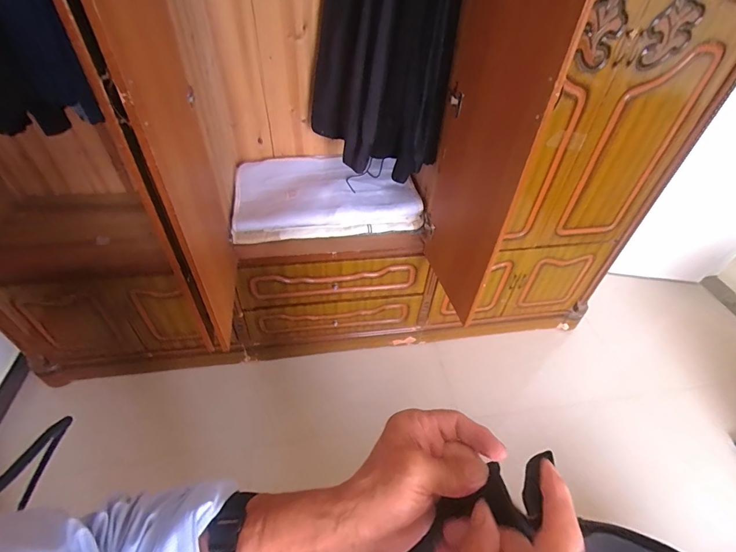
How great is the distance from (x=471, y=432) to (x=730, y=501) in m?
2.014

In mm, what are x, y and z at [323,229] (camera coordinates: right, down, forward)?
(-153, -161, 1296)

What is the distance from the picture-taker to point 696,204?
1.984m

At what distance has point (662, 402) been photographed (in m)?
1.843

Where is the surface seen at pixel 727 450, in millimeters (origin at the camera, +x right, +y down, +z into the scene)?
(1533, 743, 1604)

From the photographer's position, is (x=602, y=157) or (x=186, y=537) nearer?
(x=186, y=537)

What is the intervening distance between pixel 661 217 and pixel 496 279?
1.312 m

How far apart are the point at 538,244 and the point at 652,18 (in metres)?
0.712

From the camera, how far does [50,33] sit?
0.567 metres

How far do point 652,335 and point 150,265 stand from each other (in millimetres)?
2691

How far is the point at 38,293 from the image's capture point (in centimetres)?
118.4

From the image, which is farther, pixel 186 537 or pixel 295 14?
pixel 295 14

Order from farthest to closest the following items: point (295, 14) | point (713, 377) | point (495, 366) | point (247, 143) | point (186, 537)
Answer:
point (713, 377), point (495, 366), point (247, 143), point (295, 14), point (186, 537)

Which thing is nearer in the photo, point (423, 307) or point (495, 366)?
point (423, 307)

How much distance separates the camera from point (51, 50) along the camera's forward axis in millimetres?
621

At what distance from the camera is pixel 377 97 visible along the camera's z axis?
110.9 centimetres

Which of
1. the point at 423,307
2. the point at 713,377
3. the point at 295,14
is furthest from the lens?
the point at 713,377

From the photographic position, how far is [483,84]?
0.856m

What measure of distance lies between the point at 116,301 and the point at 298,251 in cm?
62.7

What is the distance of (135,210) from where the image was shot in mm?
1430

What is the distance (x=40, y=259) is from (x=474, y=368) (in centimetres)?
174.0

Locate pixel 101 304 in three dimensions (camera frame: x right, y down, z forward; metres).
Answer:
(-0.891, 0.096, 1.255)

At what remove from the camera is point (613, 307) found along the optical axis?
2365 millimetres
